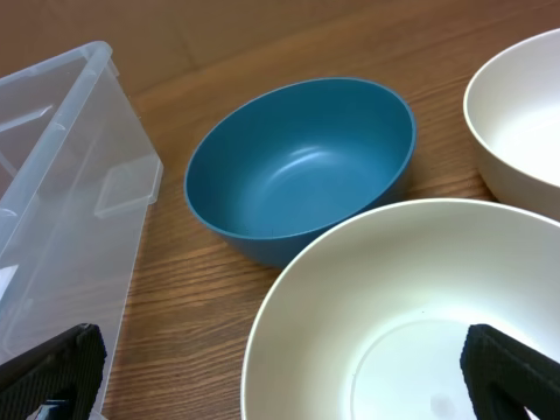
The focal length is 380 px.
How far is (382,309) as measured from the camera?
22.0 centimetres

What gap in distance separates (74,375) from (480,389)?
9.2cm

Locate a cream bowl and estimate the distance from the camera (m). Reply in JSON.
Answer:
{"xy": [434, 315], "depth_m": 0.215}

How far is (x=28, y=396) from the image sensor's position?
70 millimetres

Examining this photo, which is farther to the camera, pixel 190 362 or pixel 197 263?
pixel 197 263

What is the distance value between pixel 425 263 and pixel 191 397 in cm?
16.2

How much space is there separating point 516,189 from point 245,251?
16.2 cm

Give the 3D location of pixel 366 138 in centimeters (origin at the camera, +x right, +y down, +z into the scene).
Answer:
(7.1, -5.9, 31.1)

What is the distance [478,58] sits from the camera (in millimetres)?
374

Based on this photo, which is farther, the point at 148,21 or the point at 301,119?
the point at 148,21

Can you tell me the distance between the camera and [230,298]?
27.4 centimetres

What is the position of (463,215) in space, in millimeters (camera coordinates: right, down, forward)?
(95, 3, 194)

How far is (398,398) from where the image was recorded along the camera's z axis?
19.5 centimetres

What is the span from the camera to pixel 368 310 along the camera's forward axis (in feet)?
0.72

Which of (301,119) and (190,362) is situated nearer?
(190,362)

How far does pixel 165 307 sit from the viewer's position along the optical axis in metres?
0.29

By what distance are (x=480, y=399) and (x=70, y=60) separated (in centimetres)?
41.1

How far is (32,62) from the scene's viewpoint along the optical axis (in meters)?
0.57
